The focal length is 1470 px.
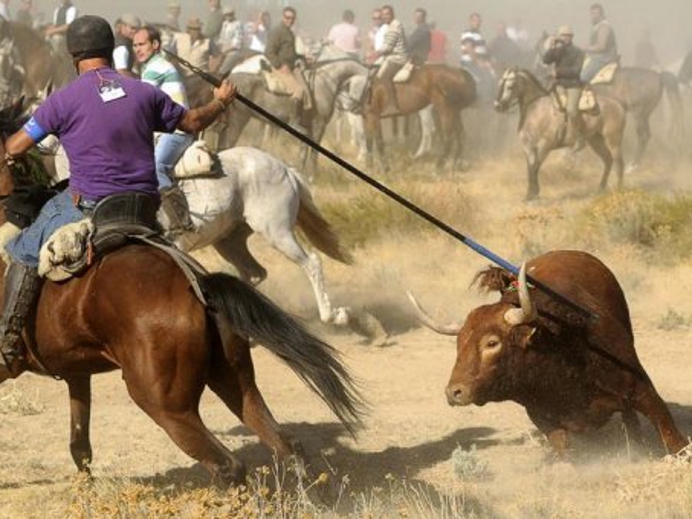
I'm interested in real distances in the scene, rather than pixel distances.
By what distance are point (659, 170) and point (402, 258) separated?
11.2 m

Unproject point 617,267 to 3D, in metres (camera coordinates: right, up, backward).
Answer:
(2.72, -0.08, -14.72)

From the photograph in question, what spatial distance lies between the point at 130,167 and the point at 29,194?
841 mm

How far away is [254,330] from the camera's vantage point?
22.1ft

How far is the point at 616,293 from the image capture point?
8693 millimetres

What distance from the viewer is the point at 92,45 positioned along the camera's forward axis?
22.6ft

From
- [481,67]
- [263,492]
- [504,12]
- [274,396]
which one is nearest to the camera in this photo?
[263,492]

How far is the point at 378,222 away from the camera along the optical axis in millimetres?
16262

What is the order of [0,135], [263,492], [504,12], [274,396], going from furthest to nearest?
[504,12], [274,396], [0,135], [263,492]

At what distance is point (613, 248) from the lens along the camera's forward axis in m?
15.4

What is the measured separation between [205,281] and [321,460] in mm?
2205

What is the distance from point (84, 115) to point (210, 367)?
129 centimetres

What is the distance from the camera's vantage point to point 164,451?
348 inches

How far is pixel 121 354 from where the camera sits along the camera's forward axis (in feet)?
22.0

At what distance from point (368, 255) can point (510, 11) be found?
38.0m

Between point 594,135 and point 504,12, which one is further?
point 504,12

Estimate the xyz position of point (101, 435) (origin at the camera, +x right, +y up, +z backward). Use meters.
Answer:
(-1.52, -1.10, -9.19)

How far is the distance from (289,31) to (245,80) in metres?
0.99

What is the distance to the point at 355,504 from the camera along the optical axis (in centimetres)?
709

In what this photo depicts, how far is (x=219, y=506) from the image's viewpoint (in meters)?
6.55

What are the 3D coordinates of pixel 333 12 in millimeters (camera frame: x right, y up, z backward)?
(-424, 8568, -51202)

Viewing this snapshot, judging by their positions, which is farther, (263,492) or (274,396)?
(274,396)

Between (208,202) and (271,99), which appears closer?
(208,202)
